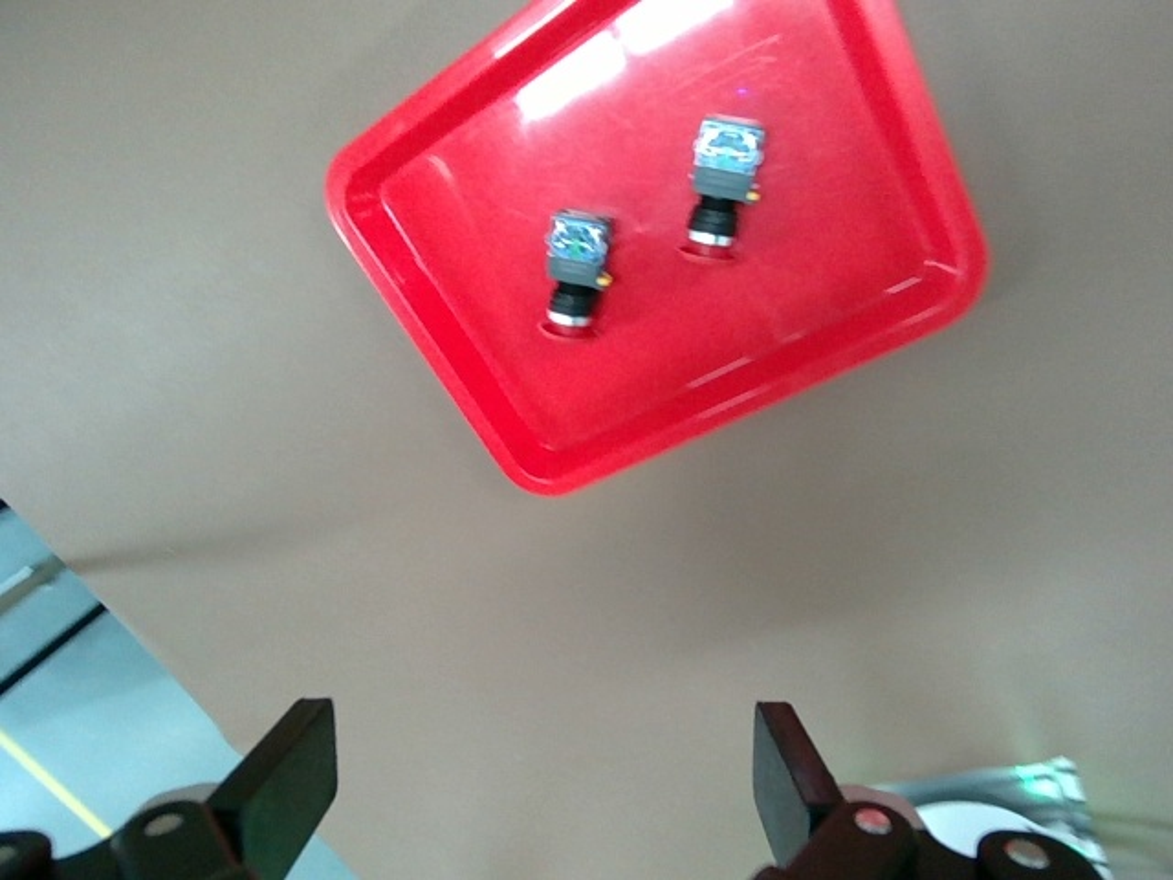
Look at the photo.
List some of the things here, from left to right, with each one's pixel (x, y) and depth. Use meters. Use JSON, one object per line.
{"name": "small blue electronic component", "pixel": [580, 242], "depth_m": 0.422}
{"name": "small blue electronic component", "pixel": [728, 151], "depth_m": 0.383}
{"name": "red plastic tray", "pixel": [864, 241], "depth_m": 0.421}

